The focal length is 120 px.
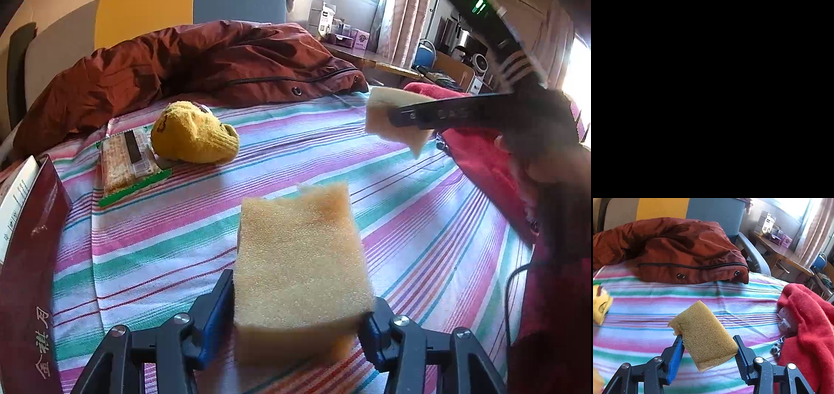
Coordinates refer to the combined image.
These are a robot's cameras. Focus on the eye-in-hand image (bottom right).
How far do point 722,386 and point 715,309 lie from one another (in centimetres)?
13.7

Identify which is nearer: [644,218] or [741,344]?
[741,344]

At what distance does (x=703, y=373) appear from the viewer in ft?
0.44

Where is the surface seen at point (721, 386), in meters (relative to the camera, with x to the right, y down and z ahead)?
(0.013, 0.127, 0.125)

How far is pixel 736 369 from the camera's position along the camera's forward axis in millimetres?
148

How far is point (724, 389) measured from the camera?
12.3 centimetres

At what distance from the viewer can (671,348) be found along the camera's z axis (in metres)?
0.09

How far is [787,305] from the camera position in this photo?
0.23 meters

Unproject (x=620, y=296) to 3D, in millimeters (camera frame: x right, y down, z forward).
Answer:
(-193, -5, 181)

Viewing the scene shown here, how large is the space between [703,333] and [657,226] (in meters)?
0.29

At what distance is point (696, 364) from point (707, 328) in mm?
37

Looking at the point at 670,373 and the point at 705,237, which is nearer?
the point at 670,373

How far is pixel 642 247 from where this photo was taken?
247 millimetres

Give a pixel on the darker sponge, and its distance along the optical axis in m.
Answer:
[705,337], 0.101 m

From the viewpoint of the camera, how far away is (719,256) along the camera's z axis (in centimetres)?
26.9

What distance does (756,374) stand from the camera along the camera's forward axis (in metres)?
0.06

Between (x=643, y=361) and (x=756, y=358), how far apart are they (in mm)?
149

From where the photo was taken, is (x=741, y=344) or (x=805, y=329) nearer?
(x=741, y=344)
